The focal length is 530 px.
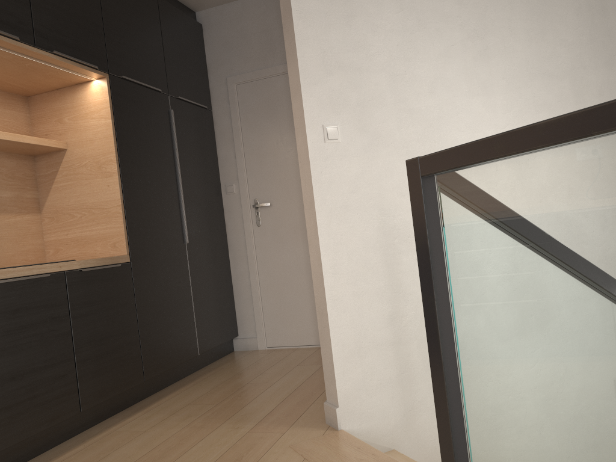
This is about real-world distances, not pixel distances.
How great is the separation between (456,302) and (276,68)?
3.13 metres

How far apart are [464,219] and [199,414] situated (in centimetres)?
199

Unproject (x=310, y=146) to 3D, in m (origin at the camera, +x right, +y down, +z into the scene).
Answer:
(0.01, -0.36, 2.28)

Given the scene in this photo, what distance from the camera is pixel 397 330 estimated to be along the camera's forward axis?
2.42m

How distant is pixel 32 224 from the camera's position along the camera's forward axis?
3.17 meters

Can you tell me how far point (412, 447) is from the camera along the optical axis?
2.42 metres

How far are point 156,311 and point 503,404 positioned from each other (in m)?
2.47

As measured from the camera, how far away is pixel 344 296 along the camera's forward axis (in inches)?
91.2

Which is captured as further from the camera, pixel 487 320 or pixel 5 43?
pixel 5 43

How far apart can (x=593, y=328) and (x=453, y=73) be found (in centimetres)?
196

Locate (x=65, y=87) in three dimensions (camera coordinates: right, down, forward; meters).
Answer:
(-1.43, -0.85, 3.15)

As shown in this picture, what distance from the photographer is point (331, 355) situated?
2.29 meters

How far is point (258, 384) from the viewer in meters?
3.14

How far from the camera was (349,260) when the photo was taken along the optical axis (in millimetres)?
2335

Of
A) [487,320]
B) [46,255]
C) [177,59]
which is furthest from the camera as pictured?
[177,59]

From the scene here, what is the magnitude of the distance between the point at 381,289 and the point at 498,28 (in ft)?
5.05

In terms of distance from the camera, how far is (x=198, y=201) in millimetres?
3853

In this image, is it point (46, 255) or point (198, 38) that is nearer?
point (46, 255)

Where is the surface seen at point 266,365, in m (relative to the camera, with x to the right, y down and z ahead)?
(-0.28, 0.91, 3.60)

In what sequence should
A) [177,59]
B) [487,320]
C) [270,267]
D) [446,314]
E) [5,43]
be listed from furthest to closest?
[270,267] > [177,59] > [5,43] > [446,314] > [487,320]

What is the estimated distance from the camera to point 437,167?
1.26 meters

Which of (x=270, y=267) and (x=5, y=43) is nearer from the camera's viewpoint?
(x=5, y=43)

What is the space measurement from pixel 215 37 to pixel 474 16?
2189mm
